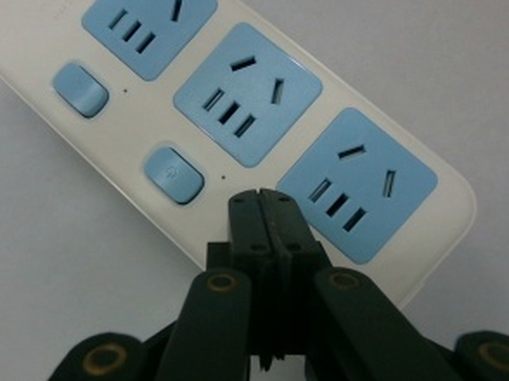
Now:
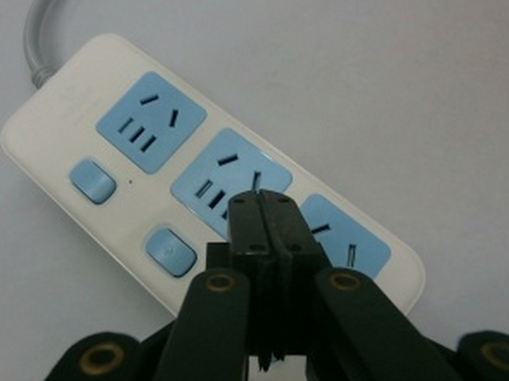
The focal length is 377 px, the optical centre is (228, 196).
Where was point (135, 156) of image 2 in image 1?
[130, 59]
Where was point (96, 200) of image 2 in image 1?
[85, 112]
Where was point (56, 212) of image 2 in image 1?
[46, 128]
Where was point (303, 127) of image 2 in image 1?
[336, 26]
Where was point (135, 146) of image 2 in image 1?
[130, 46]
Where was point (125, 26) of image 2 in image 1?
out of view
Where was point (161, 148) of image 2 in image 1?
[162, 48]
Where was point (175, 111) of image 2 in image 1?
[178, 1]
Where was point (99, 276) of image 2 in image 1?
[97, 200]
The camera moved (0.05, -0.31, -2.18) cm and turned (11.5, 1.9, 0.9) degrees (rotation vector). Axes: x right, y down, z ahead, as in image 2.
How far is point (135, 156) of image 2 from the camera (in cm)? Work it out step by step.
Same point in image 1: (130, 59)
Lens distortion: small
Without the rotation = (130, 59) rotated by (-11.5, -1.9, -0.9) degrees = (120, 141)
Shift in x = 120 - 135 = -15 px
Pixels from centre = 120 - 228 = -108 px
Depth = (focal length * move right - pixels from centre * move ahead) / shift = (377 * 0.05 - (-108) * (-2.18)) / (-15) = (18.85 - 235.44) / (-15) = -216.59 / (-15) = 14.4 cm
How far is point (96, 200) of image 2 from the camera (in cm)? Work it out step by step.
Same point in image 1: (85, 112)
Lens distortion: small
Without the rotation = (85, 112) rotated by (-11.5, -1.9, -0.9) degrees = (73, 191)
Shift in x = 73 - 96 = -23 px
Pixels from centre = 73 - 228 = -155 px
Depth = (focal length * move right - pixels from centre * move ahead) / shift = (377 * 0.05 - (-155) * (-2.18)) / (-23) = (18.85 - 337.9) / (-23) = -319.05 / (-23) = 13.9 cm
